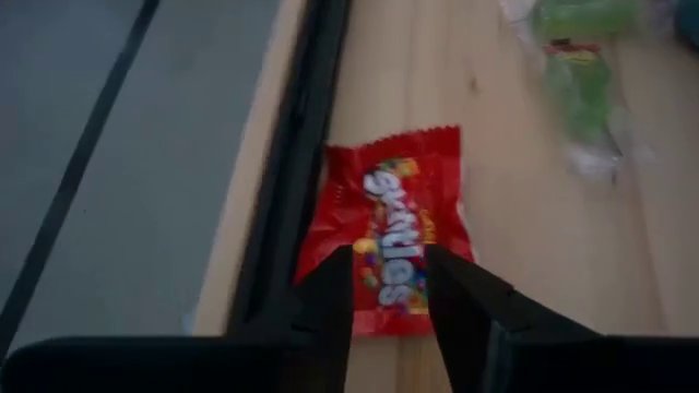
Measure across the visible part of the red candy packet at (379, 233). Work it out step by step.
Physical size ≈ 7.2 cm
Edges: (371, 144), (390, 334)
Apparent size = √((390 - 371)² + (334 - 144)²) = 191 px
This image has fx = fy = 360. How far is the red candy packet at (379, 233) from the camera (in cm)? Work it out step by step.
Distance from the camera = focal length · physical size / apparent size = 360 · 7.2 / 191 = 13.6 cm
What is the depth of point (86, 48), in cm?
132.8
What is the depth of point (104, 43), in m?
1.325
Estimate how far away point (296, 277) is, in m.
0.127
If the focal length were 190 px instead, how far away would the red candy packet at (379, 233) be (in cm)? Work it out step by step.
Distance from the camera = focal length · physical size / apparent size = 190 · 7.2 / 191 = 7.2 cm
